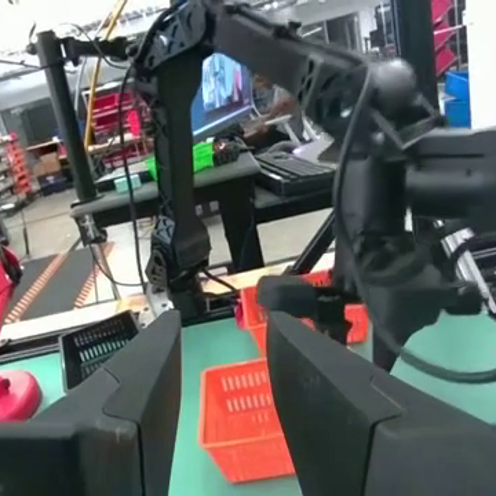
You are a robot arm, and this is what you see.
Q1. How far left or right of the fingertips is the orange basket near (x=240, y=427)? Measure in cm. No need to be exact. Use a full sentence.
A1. For the fingers to line up with the orange basket near (x=240, y=427), the hand should shift 4 cm right.

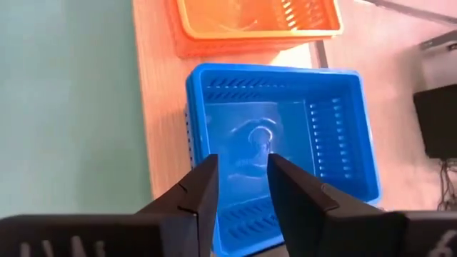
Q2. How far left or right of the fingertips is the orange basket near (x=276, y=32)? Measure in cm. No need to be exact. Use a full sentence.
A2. For the fingers to line up with the orange basket near (x=276, y=32), the hand should shift 3 cm right.

